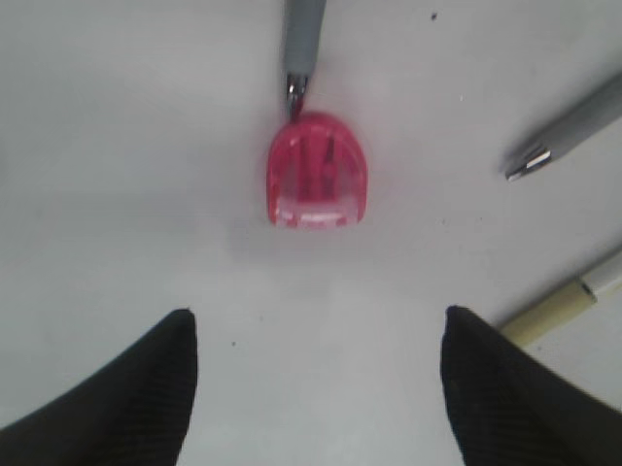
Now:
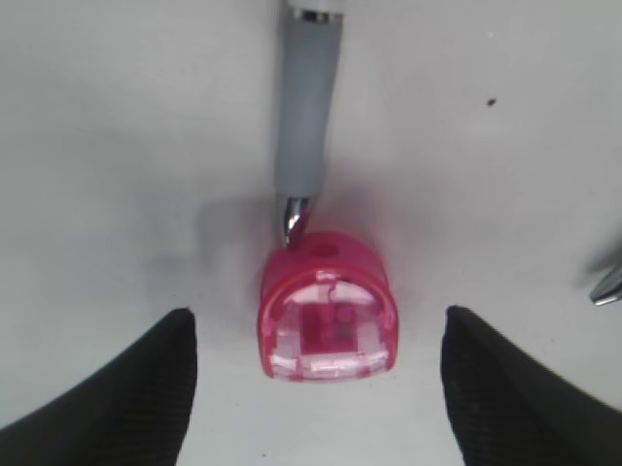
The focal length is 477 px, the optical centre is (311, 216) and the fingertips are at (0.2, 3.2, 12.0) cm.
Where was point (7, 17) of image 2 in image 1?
out of view
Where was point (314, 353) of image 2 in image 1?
[305, 204]
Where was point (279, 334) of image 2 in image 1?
[281, 183]
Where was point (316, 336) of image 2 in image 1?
[307, 190]
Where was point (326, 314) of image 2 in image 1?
[315, 171]
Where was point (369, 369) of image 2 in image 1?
[345, 219]
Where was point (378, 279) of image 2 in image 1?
[354, 144]
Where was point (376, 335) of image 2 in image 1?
[352, 191]
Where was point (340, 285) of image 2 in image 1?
[327, 145]
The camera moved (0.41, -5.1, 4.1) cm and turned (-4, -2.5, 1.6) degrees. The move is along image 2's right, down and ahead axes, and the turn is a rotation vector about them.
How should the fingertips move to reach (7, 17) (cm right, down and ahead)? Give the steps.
In image 1: out of view, so can't triangulate
Depth by eye ≈ 10.1 cm
Right of the camera = (x - centre x) × depth / focal length = (7 - 311) × 10.1 / 477 = -6.4 cm
Down from the camera = (y - centre y) × depth / focal length = (17 - 216) × 10.1 / 477 = -4.2 cm
Offset = (right, down, depth) - fingertips = (-6.4, -4.2, 10.1) - (0.2, 3.2, 12.0) = (-6.6, -7.4, -1.9) cm
Between the fingers? no
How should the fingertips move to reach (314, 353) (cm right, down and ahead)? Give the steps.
In image 1: (305, 204)
Lens distortion: small
Without the rotation = (305, 204) rotated by (4, 2.5, -1.6) degrees = (325, 170)
Parallax in y = 170 - 353 = -183 px
Pixels from centre = 170 - 216 = -46 px
Depth = (focal length × move down - pixels from centre × move ahead) / parallax = (477 × (-5.1) - (-46) × 4.1) / (-183) = (-2432.7 - (-188.6)) / (-183) = -2244.1 / (-183) = 12.3 cm
Right of the camera = (x - centre x) × depth / focal length = (314 - 311) × 12.3 / 477 = 0.1 cm
Down from the camera = (y - centre y) × depth / focal length = (353 - 216) × 12.3 / 477 = 3.5 cm
Offset = (right, down, depth) - fingertips = (0.1, 3.5, 12.3) - (0.2, 3.2, 12.0) = (-0.1, 0.3, 0.3) cm
Between the fingers? yes
